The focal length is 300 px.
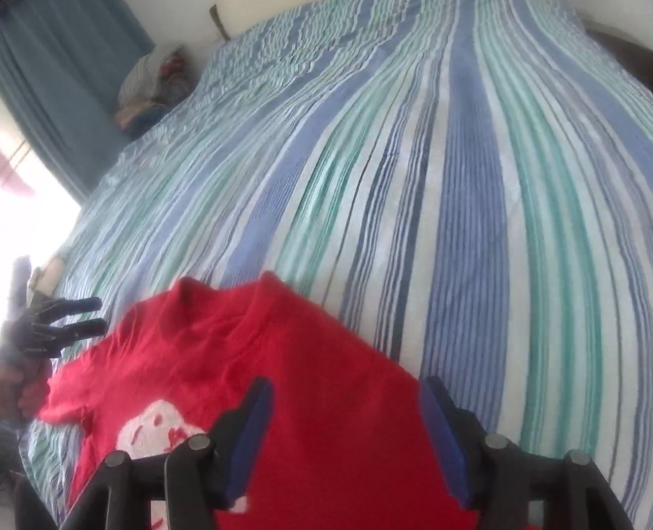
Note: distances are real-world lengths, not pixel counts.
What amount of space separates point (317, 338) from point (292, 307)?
0.031 m

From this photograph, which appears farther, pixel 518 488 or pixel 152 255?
pixel 152 255

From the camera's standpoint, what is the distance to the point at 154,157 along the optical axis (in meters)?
0.779

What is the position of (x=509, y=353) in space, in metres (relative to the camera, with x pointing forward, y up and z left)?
(0.143, -0.047, -0.102)

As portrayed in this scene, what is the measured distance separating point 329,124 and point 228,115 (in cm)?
43.5

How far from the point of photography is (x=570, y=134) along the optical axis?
0.685ft

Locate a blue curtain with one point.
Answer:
[61, 74]

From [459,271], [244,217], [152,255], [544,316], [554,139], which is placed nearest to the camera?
[544,316]

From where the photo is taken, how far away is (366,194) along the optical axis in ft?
0.834

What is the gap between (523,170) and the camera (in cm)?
20.7

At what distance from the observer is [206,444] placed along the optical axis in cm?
6.9

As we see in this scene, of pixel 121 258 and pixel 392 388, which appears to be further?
pixel 121 258

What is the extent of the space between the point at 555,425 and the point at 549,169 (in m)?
0.200

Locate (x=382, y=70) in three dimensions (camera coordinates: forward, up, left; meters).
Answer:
(0.493, 0.381, -0.099)

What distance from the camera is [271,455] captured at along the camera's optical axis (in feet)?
0.515

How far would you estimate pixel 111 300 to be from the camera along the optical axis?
0.373m

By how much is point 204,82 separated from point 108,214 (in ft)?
3.294

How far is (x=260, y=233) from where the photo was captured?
294mm
